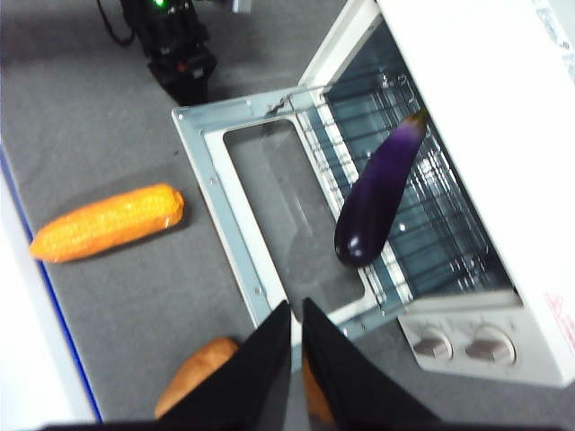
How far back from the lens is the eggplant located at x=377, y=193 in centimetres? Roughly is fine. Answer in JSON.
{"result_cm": 38}

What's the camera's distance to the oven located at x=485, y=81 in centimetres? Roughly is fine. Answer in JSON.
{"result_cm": 34}

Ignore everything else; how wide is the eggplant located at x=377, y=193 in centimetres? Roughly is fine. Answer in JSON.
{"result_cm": 5}

